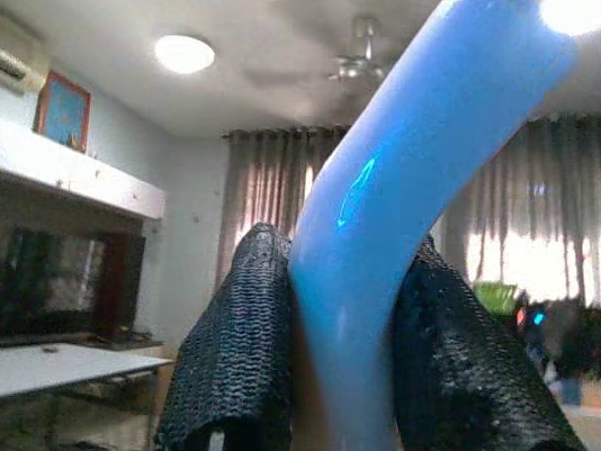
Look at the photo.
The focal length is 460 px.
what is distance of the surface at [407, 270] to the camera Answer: ~76 millimetres.
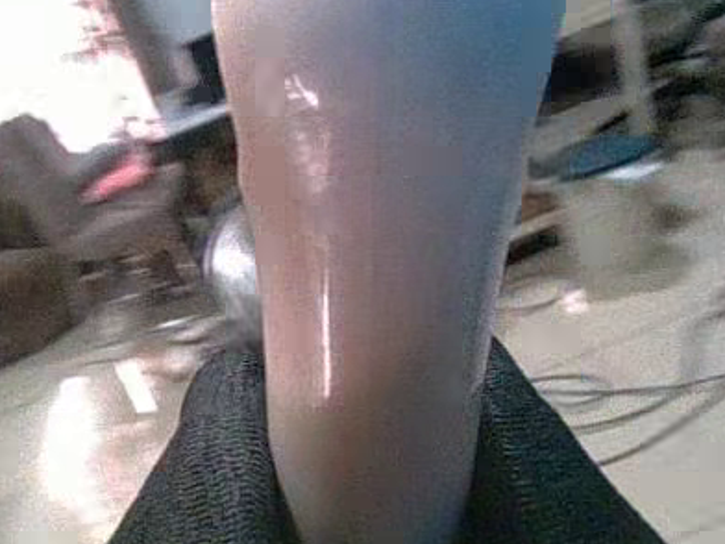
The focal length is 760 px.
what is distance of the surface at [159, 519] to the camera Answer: ~60 millimetres.
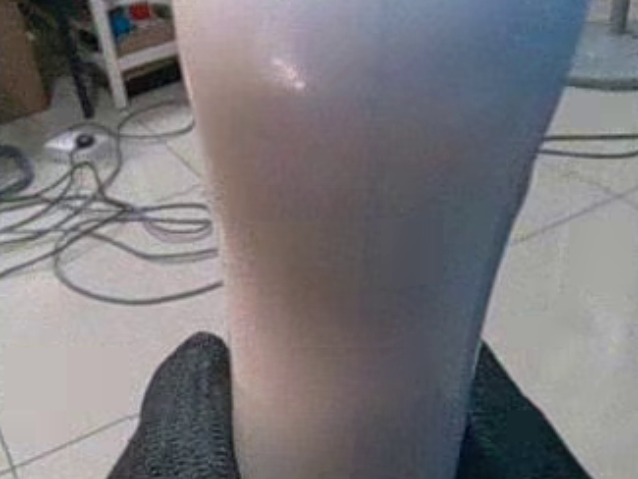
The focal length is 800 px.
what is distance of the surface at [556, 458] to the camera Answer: ~69 millimetres.
